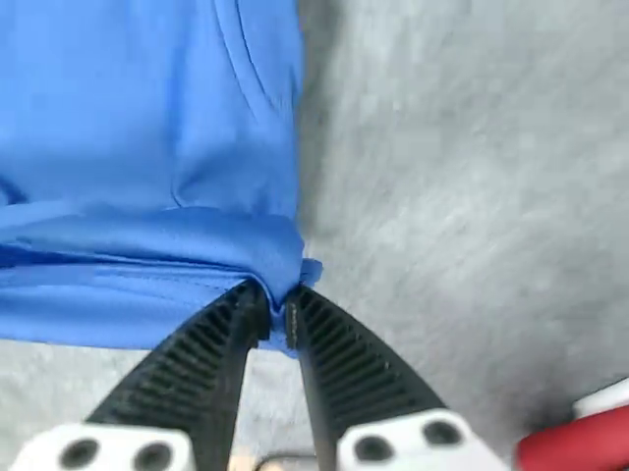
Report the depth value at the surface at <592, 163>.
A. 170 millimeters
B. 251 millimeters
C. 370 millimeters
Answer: A. 170 millimeters
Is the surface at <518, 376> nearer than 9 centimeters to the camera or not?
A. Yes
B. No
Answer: B. No
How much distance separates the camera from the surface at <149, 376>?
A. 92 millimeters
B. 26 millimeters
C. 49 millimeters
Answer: A. 92 millimeters
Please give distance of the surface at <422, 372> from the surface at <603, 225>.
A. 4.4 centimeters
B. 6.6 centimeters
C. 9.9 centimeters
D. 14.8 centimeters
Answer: C. 9.9 centimeters
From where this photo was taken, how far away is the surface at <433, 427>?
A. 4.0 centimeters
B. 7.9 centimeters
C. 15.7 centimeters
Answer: B. 7.9 centimeters
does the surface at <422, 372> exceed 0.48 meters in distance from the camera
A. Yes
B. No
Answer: B. No
